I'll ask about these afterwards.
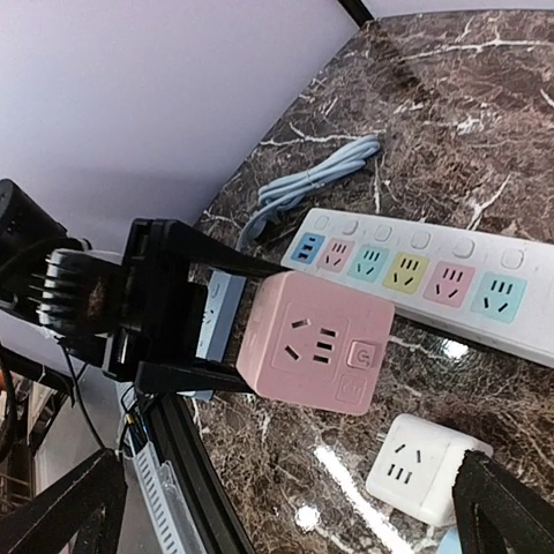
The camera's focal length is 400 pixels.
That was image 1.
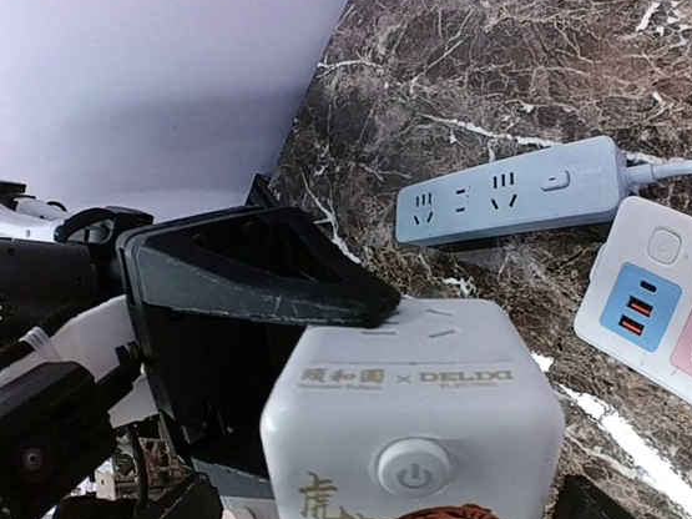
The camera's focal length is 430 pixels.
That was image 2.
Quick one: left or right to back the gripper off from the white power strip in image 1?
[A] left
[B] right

A

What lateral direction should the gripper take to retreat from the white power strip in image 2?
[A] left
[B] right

A

